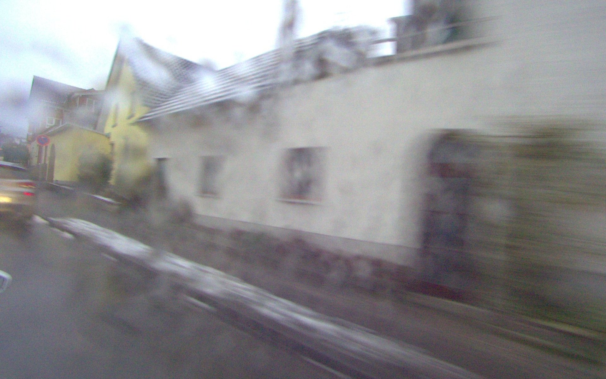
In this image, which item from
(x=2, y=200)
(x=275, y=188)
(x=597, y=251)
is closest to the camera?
(x=597, y=251)

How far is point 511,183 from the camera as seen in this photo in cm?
423

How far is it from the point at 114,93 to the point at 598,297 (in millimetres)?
23734

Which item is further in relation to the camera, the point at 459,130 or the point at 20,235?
the point at 20,235

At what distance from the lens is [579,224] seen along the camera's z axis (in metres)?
4.04

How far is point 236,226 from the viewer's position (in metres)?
7.82

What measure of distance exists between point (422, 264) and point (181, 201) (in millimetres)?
7435

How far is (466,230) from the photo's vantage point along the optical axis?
478 centimetres

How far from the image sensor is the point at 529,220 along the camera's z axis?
4018mm

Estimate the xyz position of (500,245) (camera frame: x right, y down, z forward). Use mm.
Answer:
(2751, 647, 4369)

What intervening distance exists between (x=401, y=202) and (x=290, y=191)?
2.57m

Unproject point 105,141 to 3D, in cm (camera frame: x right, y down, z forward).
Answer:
(-1259, -342, 1969)

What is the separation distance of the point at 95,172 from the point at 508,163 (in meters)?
18.0

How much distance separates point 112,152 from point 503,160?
69.1 ft

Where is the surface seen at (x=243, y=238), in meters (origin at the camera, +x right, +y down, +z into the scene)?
(-1.44, 0.92, 7.35)

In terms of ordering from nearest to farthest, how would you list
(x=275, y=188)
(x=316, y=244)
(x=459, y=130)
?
(x=459, y=130), (x=316, y=244), (x=275, y=188)

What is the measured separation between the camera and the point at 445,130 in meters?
4.91

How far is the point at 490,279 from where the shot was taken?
4360 mm

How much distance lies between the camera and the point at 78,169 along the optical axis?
61.3 ft

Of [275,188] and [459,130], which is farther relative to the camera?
[275,188]

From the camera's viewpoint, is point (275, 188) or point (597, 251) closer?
point (597, 251)

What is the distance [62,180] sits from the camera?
19.8 meters

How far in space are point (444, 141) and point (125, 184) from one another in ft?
33.5
